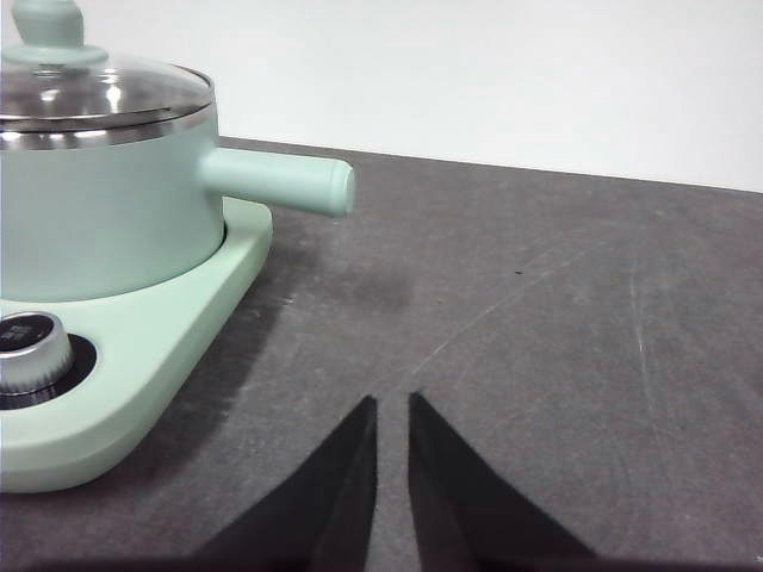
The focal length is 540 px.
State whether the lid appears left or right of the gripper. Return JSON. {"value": "left"}
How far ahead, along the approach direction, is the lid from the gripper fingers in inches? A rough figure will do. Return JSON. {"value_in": 7}
